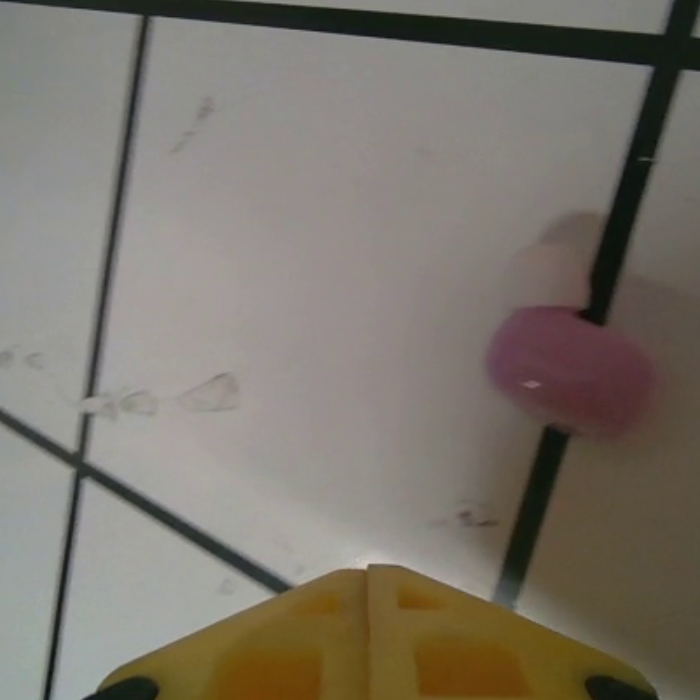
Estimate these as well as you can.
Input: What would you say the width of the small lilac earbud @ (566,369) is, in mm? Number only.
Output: 16
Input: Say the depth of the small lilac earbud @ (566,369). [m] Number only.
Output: 0.093
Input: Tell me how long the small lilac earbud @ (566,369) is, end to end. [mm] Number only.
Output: 26
